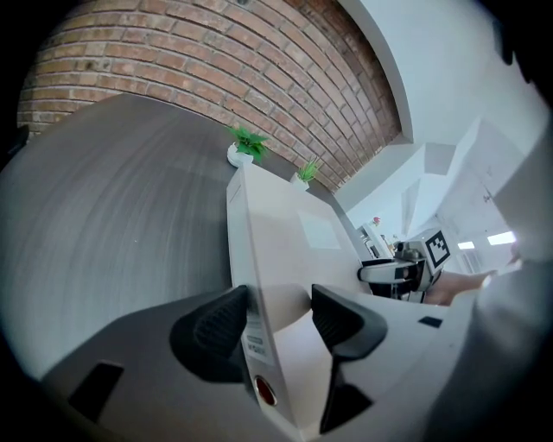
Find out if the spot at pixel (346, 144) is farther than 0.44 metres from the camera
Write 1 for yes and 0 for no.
1
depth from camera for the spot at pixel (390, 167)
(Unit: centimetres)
64.6 centimetres.
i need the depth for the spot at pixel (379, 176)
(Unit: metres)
0.698 metres.
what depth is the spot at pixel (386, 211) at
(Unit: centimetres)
152.4 centimetres.
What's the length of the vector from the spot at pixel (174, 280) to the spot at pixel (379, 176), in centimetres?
104.0 centimetres.
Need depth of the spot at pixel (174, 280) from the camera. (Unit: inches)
3.9 inches.
